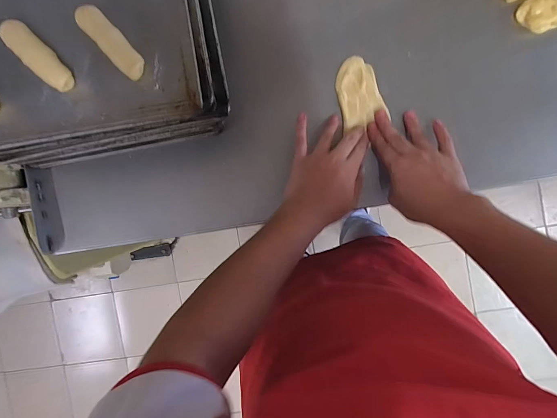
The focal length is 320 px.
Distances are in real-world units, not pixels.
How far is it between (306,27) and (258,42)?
0.257 feet

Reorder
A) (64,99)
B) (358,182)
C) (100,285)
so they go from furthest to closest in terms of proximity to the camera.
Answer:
(100,285), (358,182), (64,99)

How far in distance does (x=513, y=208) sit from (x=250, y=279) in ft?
4.446

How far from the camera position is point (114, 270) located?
38.14 inches

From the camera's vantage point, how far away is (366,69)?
0.494 m

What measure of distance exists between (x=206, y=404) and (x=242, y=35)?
0.509 metres

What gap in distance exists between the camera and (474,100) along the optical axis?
521 millimetres

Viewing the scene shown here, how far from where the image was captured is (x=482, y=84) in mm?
516

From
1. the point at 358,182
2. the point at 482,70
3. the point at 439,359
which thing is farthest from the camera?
the point at 482,70

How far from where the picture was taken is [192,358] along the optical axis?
0.270m

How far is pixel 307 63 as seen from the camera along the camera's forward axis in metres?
0.513

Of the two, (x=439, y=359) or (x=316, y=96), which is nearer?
(x=439, y=359)

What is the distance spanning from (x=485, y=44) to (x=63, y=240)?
0.741 m

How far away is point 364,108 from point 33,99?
0.435 metres

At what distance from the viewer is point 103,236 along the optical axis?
1.834 ft

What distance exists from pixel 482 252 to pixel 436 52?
305mm

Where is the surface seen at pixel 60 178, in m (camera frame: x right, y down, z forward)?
(-0.371, -0.051, 0.511)

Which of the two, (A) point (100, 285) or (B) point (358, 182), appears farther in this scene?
(A) point (100, 285)

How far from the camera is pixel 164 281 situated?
4.422 ft

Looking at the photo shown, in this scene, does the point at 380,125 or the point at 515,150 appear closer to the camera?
the point at 380,125

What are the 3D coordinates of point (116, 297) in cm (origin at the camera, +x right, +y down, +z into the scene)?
(-72.2, 39.3, 136.3)

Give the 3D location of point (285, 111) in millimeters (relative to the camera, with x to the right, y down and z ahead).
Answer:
(9, -156, 516)

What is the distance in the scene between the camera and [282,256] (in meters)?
0.376
